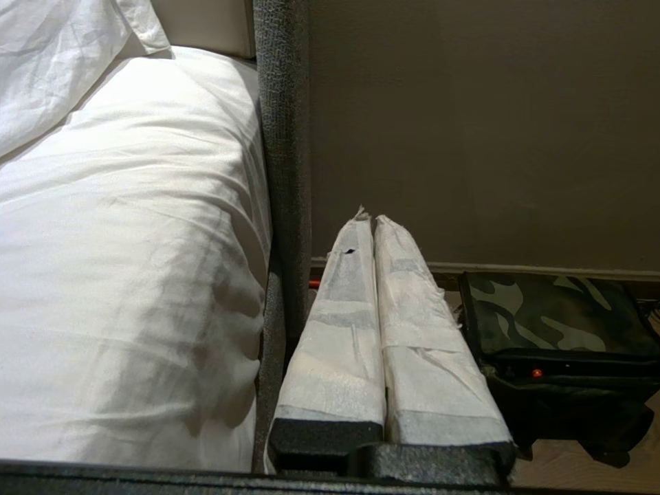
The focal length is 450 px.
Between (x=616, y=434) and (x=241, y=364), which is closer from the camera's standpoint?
(x=241, y=364)

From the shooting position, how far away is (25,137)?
366mm

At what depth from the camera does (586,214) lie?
0.923 meters

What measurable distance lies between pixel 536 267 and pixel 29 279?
1000mm

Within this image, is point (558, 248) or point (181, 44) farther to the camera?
point (558, 248)

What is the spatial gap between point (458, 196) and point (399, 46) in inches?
12.80

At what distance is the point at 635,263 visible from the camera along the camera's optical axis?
39.47 inches

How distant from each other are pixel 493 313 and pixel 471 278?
85 millimetres

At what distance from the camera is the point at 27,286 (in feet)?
0.842

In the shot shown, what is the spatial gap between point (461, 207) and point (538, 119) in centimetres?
22.0

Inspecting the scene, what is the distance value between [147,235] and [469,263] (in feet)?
2.776

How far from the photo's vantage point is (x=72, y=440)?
199 millimetres

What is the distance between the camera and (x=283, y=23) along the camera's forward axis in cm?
45.6

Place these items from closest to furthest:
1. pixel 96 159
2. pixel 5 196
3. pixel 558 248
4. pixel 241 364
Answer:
1. pixel 5 196
2. pixel 96 159
3. pixel 241 364
4. pixel 558 248

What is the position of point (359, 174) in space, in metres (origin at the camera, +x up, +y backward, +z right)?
(0.144, -0.890, 0.059)

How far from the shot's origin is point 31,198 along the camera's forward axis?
0.319 meters

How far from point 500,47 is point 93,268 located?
69.9 centimetres

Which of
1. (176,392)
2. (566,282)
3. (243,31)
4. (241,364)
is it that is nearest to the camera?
(176,392)

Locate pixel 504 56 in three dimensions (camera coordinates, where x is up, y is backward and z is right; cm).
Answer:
(31.1, -73.0, 28.4)

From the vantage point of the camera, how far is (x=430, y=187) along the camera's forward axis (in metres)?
0.900

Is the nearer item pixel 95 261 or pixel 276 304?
pixel 95 261

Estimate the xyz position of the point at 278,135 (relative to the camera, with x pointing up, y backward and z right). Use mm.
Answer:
(130, -524, -60)

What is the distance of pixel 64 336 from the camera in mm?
236
